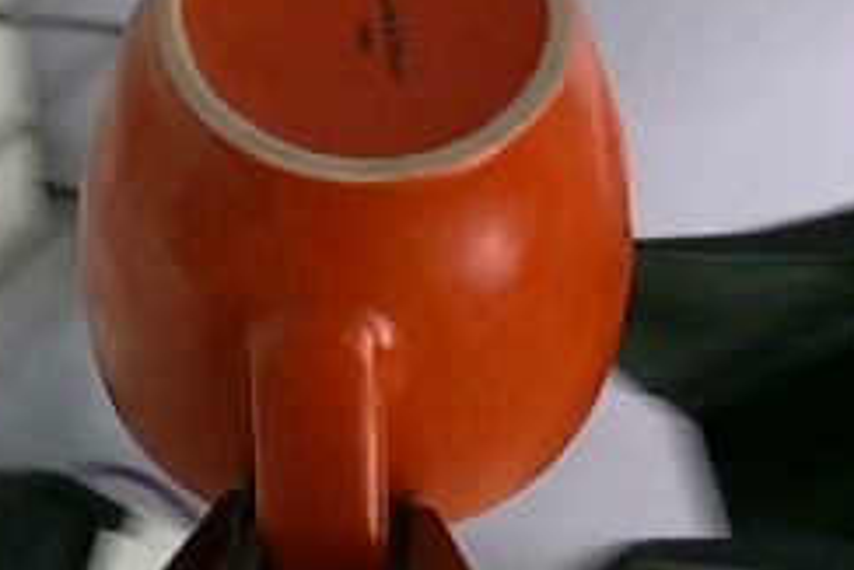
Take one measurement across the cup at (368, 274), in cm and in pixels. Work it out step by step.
Actual size ≈ 5.6 cm
Edge pixels: (85, 274), (628, 274)
Size in pixels = 628 − 85 = 543 px
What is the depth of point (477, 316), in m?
0.128
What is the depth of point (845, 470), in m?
0.287
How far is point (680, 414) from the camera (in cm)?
30.2
